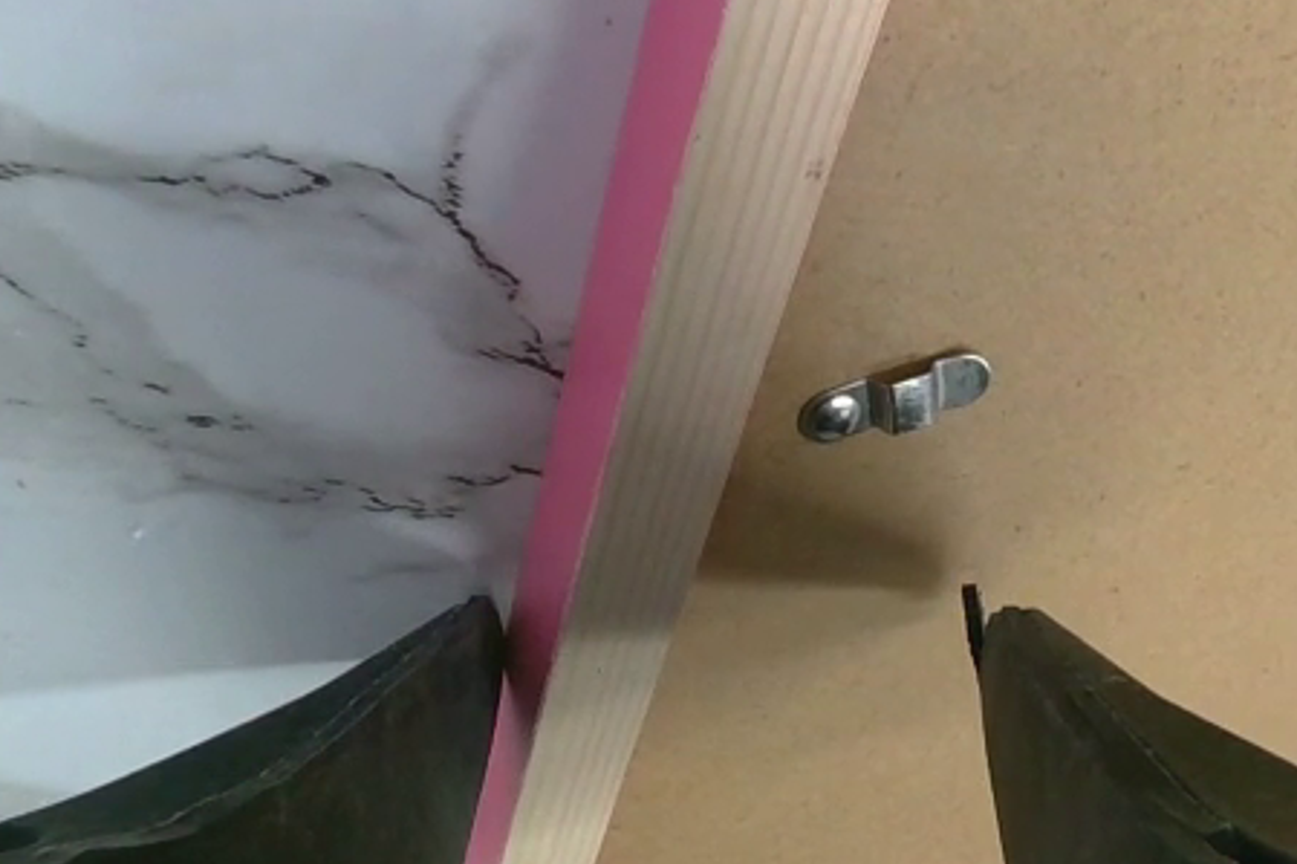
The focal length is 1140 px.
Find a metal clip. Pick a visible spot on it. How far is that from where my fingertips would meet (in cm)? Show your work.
Where the fingertips would meet: at (747, 636), depth ≈ 14.9 cm
Metal clip: at (896, 394), depth ≈ 13.6 cm
Forward = object depth - fingertip depth = 13.6 - 14.9 = -1.3 cm
Right of the fingertips ≈ 1.8 cm
Down from the fingertips ≈ -3.1 cm
Straight-line distance = sqrt(forward^2 + right^2 + down^2) = sqrt((-1.3)^2 + 1.8^2 + (-3.1)^2) = 3.8 cm
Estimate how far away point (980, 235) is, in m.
0.128
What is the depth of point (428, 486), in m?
0.137
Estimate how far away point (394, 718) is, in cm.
10.7
